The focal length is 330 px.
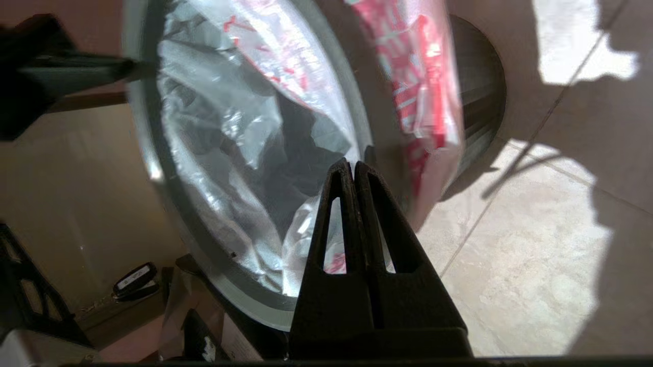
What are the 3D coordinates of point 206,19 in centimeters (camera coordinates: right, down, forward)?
(-8.8, -12.2, 24.0)

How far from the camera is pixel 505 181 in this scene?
373mm

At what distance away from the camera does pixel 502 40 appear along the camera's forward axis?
331mm

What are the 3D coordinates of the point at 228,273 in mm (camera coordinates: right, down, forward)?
(-89, 80, 299)

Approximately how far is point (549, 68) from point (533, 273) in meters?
0.232

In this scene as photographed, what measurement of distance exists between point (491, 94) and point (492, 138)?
2.20 inches

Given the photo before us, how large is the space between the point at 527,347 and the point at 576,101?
1.024ft

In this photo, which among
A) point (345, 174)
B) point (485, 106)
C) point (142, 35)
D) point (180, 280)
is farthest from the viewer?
point (180, 280)

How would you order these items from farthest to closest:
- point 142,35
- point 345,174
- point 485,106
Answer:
point 485,106 > point 142,35 > point 345,174

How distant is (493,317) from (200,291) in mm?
405

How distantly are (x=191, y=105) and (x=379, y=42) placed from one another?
0.654 ft

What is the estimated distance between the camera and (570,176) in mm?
329

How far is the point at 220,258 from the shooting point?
302 millimetres

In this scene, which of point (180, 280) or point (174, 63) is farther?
point (180, 280)

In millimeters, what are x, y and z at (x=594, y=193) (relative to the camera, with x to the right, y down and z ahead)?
(264, 8, 320)

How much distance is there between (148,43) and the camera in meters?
0.256

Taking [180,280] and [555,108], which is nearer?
[555,108]

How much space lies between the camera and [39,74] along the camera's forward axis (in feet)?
0.831

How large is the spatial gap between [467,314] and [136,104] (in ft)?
1.575

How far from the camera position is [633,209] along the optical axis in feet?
0.997

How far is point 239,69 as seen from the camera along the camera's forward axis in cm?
26.0

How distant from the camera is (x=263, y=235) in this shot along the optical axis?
0.937 ft

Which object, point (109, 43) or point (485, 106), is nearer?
point (485, 106)
